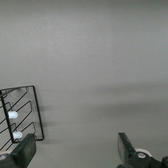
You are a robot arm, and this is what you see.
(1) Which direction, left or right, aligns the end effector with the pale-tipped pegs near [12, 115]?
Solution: I'm going with left.
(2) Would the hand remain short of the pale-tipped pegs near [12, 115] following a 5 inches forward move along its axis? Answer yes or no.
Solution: Yes.
